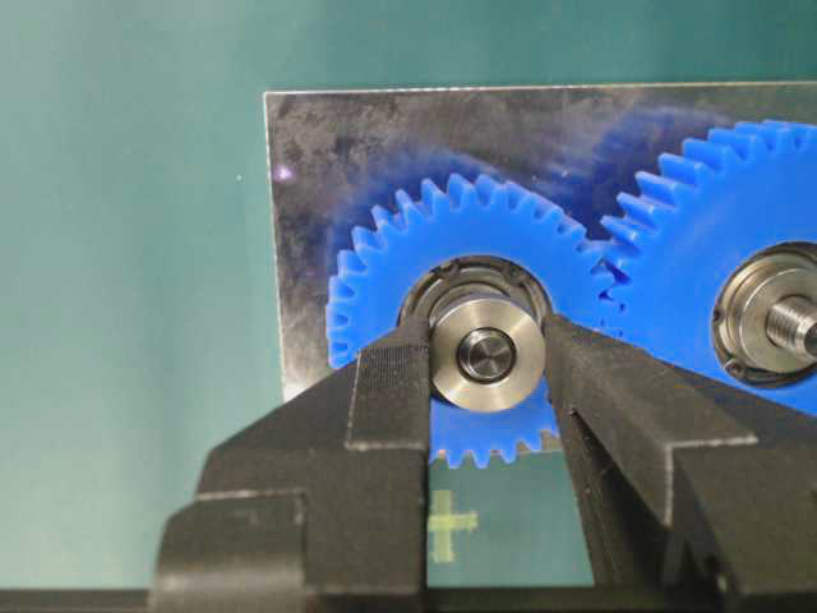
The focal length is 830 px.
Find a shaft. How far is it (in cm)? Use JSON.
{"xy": [488, 355], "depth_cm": 16.5}
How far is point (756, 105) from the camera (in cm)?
21.6
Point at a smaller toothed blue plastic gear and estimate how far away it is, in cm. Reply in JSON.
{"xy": [382, 275], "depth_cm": 17.7}
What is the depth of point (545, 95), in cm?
21.0
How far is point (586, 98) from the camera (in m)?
0.211
